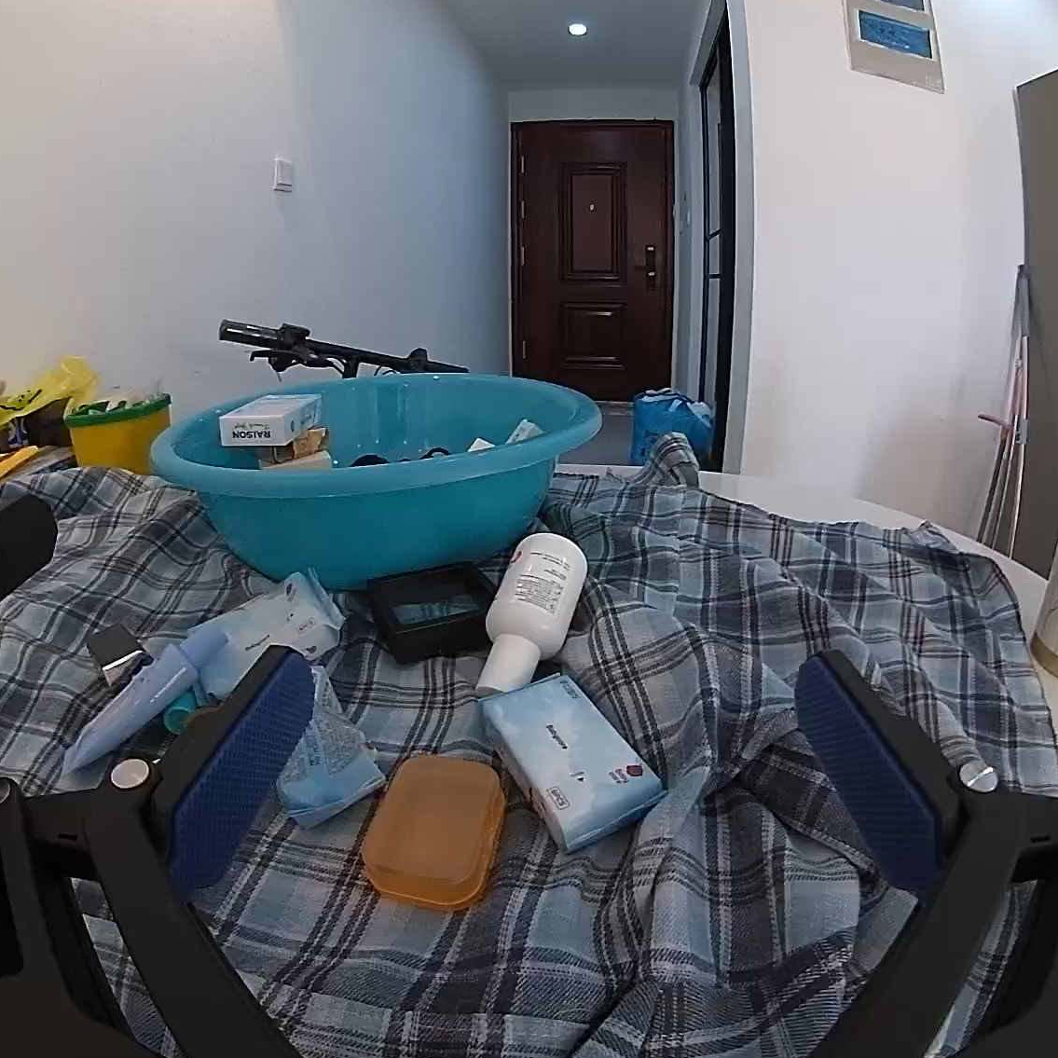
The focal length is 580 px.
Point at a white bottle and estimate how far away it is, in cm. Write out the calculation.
Position in the image: (540, 600)
Edge pixels: (491, 606), (565, 631)
Size in the image = √((565 - 491)² + (631 - 606)²) = 78 px
True size ≈ 3.7 cm
Depth = focal length × true size / size in the image = 580 × 3.7 / 78 = 27.5 cm
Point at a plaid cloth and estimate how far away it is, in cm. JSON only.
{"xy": [740, 610], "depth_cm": 30.8}
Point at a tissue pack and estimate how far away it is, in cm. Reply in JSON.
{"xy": [570, 759], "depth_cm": 19.3}
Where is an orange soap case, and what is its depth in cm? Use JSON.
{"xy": [434, 840], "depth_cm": 16.2}
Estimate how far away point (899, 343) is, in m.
1.416
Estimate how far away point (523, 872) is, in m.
0.158
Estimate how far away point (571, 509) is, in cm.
42.9
